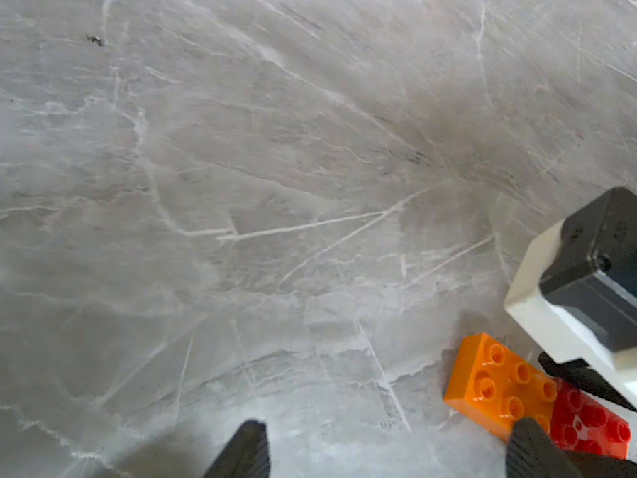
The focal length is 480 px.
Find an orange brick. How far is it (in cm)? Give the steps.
Location: (501, 390)
Edge pixels: (455, 362), (550, 422)
Size in the image = sqrt((550 - 455)^2 + (422 - 362)^2) = 112 px
True size: about 5.1 cm
Distance from the camera = focal length * true size / size in the image = 480 * 5.1 / 112 = 21.9 cm
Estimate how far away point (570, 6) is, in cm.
41.8
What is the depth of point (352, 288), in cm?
23.2
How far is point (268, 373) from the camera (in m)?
0.202
